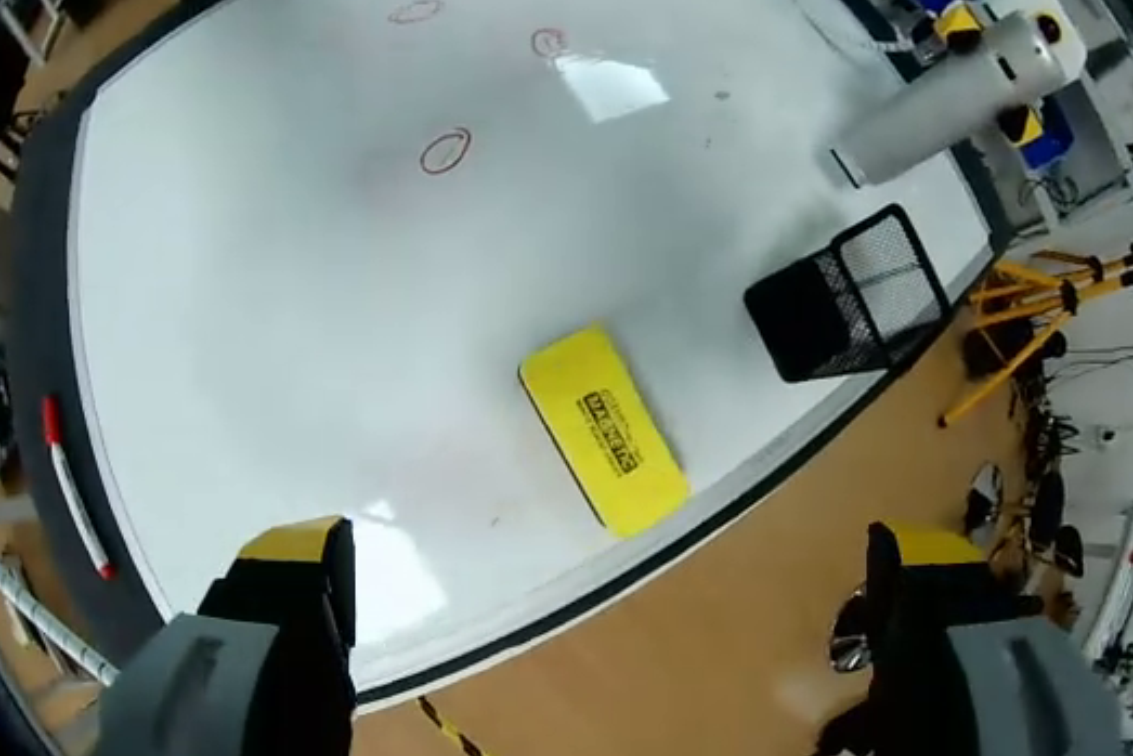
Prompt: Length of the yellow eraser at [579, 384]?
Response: approx. 107 millimetres

